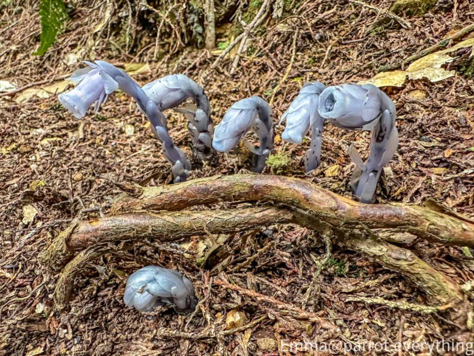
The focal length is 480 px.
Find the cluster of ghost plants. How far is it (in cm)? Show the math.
Pixel: (227, 139)
Opposite edges: (77, 117), (393, 120)
Apparent span = sqrt((393 - 77)^2 + (120 - 117)^2) = 316 px
Actual span: about 21.0 cm
Depth = focal length * actual span / apparent span = 480 * 21.0 / 316 = 31.9 cm
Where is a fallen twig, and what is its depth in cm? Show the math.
Pixel: (280, 305)
Opposite edges: (215, 280), (339, 330)
Apparent span = sqrt((339 - 215)^2 + (330 - 280)^2) = 134 px
Actual span: about 8.4 cm
Depth = focal length * actual span / apparent span = 480 * 8.4 / 134 = 30.1 cm
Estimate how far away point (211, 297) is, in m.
0.32
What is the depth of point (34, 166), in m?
0.45
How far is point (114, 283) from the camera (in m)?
0.34
